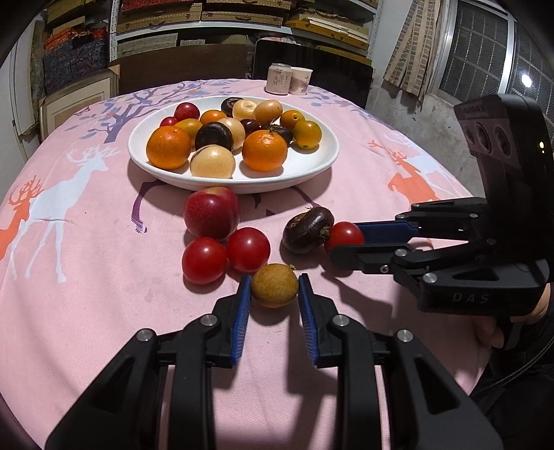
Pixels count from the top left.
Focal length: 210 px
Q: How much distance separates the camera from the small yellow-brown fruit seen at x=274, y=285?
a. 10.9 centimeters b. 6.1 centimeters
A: a. 10.9 centimeters
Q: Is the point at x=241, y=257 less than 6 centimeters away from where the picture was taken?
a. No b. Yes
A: a. No
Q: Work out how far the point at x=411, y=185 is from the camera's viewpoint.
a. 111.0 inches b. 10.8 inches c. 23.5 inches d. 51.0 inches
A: b. 10.8 inches
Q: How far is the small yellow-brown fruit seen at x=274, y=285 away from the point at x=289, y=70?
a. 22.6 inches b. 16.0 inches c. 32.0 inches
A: a. 22.6 inches
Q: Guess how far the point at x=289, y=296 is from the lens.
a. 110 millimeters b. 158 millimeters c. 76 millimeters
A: a. 110 millimeters
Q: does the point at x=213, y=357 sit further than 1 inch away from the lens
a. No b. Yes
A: b. Yes
